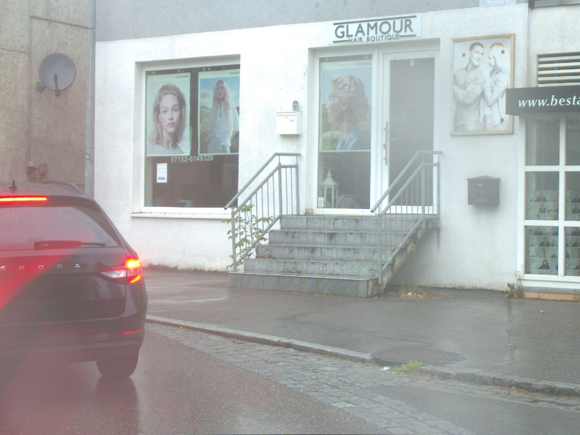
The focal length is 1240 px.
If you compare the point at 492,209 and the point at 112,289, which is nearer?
the point at 112,289

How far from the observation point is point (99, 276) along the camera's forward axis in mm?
8257

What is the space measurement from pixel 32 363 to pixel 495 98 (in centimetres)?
919

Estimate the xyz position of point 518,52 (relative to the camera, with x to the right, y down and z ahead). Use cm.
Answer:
(291, -209, 1578)

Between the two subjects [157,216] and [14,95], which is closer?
[157,216]

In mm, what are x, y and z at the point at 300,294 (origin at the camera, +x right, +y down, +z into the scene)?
(127, 949, 15461)

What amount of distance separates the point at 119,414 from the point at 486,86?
29.8 feet

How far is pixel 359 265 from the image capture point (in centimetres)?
1552

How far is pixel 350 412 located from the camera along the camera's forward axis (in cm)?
829

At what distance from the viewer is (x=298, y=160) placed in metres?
17.9

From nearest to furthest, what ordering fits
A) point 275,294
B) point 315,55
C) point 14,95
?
1. point 275,294
2. point 315,55
3. point 14,95

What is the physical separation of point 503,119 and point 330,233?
270cm

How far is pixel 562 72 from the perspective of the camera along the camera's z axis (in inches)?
629

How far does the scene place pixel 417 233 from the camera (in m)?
15.9

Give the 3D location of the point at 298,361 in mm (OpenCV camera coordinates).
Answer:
(72, 1203, 10475)

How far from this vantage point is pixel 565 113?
14915 mm

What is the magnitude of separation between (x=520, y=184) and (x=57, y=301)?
8837 millimetres

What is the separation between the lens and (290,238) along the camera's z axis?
16.9 meters

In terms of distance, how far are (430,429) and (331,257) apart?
840 centimetres

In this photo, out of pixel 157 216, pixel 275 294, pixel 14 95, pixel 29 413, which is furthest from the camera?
pixel 14 95

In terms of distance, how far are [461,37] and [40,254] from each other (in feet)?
30.7

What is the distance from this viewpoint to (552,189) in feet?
52.0

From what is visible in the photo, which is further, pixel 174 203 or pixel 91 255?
pixel 174 203
